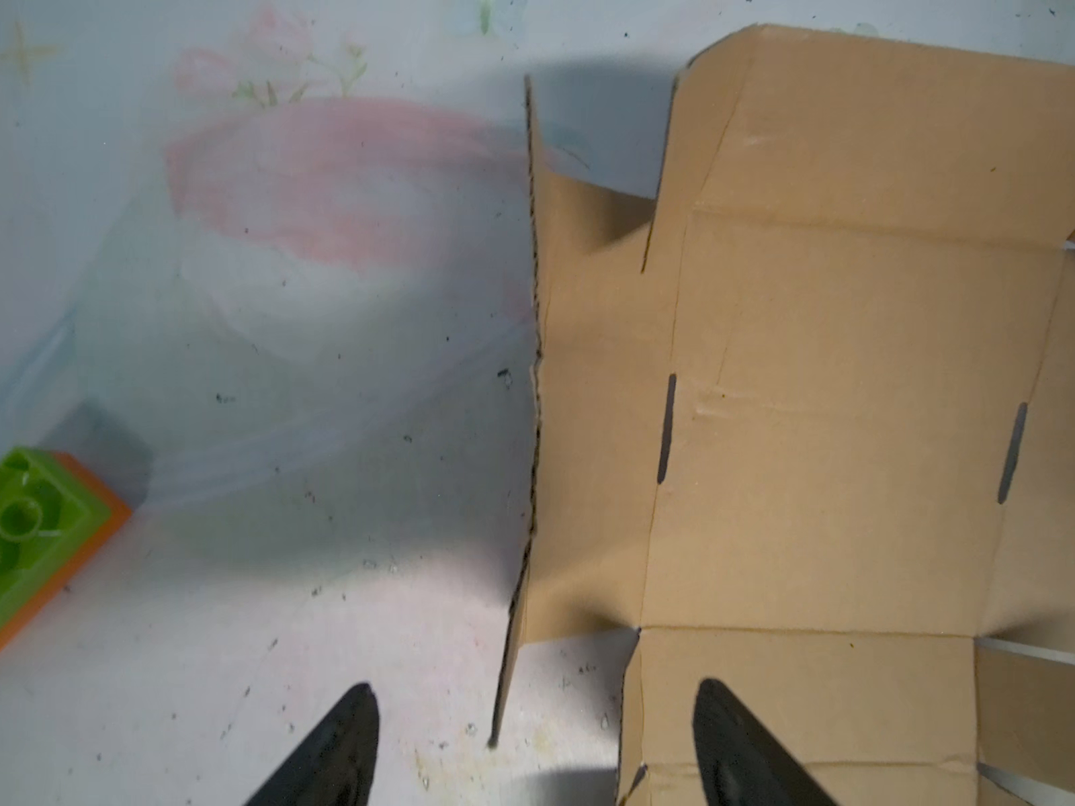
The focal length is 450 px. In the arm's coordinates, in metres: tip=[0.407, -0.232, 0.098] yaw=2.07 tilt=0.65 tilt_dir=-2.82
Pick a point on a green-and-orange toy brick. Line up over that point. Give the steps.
Green-and-orange toy brick: at (1, 552)
Where the gripper would land: (497, 617)
Gap right in the image ≈ -0.162 m
Gap up in the image ≈ 0.028 m
Image right, in the arm's axes = (cos(yaw), sin(yaw)) = (cos(2.07), sin(2.07)) = (-0.479, 0.878)
Image up, in the arm's axes = (-sin(yaw), cos(yaw)) = (-0.878, -0.479)
Move = gap right × image right + gap up × image up = -0.162 × (-0.479, 0.878) + 0.028 × (-0.878, -0.479) = (0.053, -0.156) m
Target = tip + move = (0.407, -0.232) + (0.053, -0.156) = (0.460, -0.388) m
Length of the move = √(0.053² + (-0.156)²) = 0.165 m
Lined up to begin with (within 0.02 m)? 0.165 ≥ 0.02, so no
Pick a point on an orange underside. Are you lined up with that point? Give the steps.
Orange underside: at (68, 463)
Where the gripper would land: (497, 617)
Gap right in the image ≈ -0.155 m
Gap up in the image ≈ 0.056 m
Image right, in the arm's axes = (cos(yaw), sin(yaw)) = (cos(2.07), sin(2.07)) = (-0.479, 0.878)
Image up, in the arm's axes = (-sin(yaw), cos(yaw)) = (-0.878, -0.479)
Move = gap right × image right + gap up × image up = -0.155 × (-0.479, 0.878) + 0.056 × (-0.878, -0.479) = (0.025, -0.163) m
Target = tip + move = (0.407, -0.232) + (0.025, -0.163) = (0.432, -0.395) m
Length of the move = √(0.025² + (-0.163)²) = 0.165 m
Lined up (within 0.02 m)? 0.165 ≥ 0.02, so no
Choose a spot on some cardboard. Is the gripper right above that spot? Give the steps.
Cardboard: at (866, 401)
Where the gripper would land: (497, 617)
Gap right in the image ≈ 0.151 m
Gap up in the image ≈ 0.080 m
Image right, in the arm's axes = (cos(yaw), sin(yaw)) = (cos(2.07), sin(2.07)) = (-0.479, 0.878)
Image up, in the arm's axes = (-sin(yaw), cos(yaw)) = (-0.878, -0.479)
Move = gap right × image right + gap up × image up = 0.151 × (-0.479, 0.878) + 0.080 × (-0.878, -0.479) = (-0.143, 0.094) m
Target = tip + move = (0.407, -0.232) + (-0.143, 0.094) = (0.264, -0.138) m
Length of the move = √((-0.143)² + 0.094²) = 0.171 m
Lined up (within 0.02 m)? 0.171 ≥ 0.02, so no
